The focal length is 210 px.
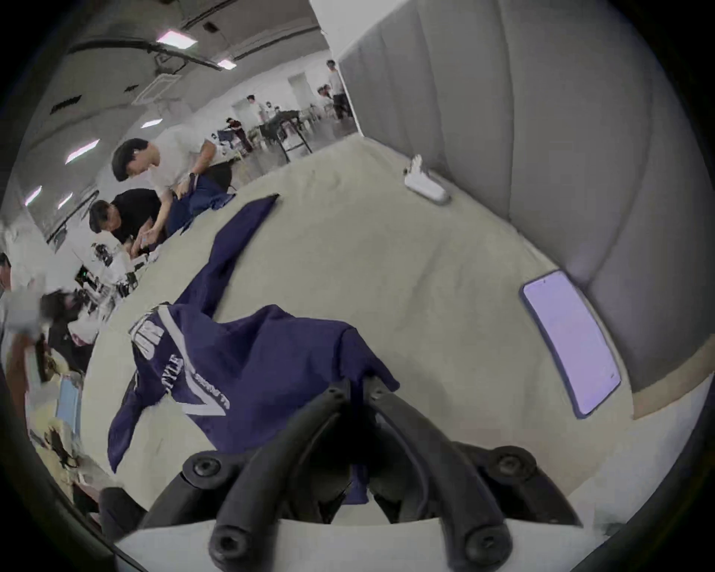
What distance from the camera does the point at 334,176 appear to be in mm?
555

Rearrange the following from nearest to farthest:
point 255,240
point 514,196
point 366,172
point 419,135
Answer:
1. point 514,196
2. point 419,135
3. point 255,240
4. point 366,172

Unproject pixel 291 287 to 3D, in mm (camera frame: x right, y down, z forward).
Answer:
(-103, 1, 316)

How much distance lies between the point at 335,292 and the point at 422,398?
0.567 ft

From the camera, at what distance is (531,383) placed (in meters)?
0.15

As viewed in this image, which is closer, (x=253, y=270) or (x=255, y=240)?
(x=253, y=270)

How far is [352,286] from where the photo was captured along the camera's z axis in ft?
0.94

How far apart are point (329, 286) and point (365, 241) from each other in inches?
3.91

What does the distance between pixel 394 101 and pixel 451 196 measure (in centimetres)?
27.7

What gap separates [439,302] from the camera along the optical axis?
23.9cm

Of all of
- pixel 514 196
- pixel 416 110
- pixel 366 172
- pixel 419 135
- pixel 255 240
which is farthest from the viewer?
pixel 366 172

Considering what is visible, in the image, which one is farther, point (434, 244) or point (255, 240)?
point (255, 240)

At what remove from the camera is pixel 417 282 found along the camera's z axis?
0.26 metres

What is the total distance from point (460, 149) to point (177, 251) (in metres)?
0.93

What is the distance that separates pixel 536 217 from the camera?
7.94 inches

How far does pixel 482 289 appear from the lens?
0.23 meters

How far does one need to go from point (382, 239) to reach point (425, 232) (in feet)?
0.23

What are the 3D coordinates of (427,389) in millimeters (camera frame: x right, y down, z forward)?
(69, 101, 185)

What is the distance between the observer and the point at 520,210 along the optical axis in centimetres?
22.6

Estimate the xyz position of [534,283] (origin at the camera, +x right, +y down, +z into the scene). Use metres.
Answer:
(0.218, -0.004, 0.202)

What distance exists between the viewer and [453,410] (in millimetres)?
166

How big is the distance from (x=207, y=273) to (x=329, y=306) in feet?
0.95
